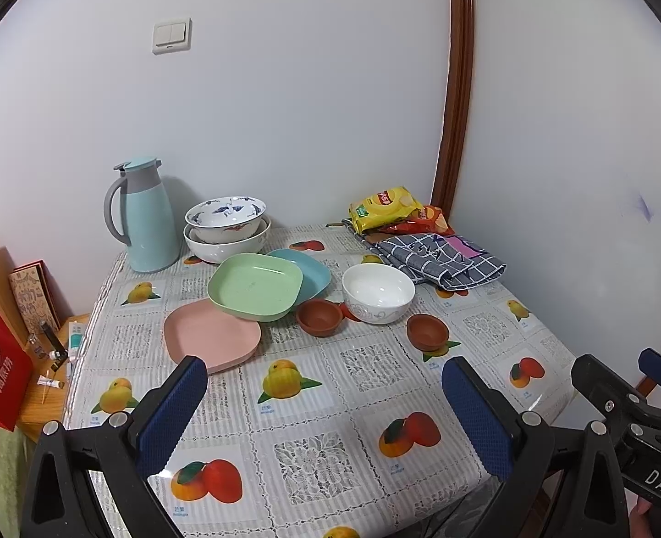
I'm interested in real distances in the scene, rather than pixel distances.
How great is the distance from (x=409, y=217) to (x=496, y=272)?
27.1 centimetres

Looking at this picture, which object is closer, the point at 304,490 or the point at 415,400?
the point at 304,490

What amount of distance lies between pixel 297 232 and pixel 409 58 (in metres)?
0.610

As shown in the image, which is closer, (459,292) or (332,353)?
(332,353)

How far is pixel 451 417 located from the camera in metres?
0.313

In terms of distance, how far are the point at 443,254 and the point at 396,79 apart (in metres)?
0.508

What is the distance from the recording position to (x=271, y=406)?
314 millimetres

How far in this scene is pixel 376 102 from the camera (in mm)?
674

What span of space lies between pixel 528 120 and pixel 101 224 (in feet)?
3.711

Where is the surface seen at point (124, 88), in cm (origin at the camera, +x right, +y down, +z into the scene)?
(-47.0, -42.3, 41.6)

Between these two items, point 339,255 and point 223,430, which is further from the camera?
point 339,255

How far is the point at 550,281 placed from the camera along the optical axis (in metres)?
0.553

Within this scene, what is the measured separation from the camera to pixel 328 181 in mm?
746

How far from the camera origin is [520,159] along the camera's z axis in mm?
580

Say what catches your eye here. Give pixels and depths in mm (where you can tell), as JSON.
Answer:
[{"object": "folded checked cloth", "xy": [440, 258]}, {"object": "pink square plate", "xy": [211, 335], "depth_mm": 396}, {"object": "green square plate", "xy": [254, 286], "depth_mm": 459}, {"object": "pale blue thermos jug", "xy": [140, 215], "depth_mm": 463}, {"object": "blue square plate", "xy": [311, 268], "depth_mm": 547}, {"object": "white bowl", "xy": [378, 291], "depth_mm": 498}]

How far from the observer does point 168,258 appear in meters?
0.550

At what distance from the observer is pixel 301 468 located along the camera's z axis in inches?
9.83

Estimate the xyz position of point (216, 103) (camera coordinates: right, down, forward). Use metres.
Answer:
(-0.262, -0.387, 0.535)
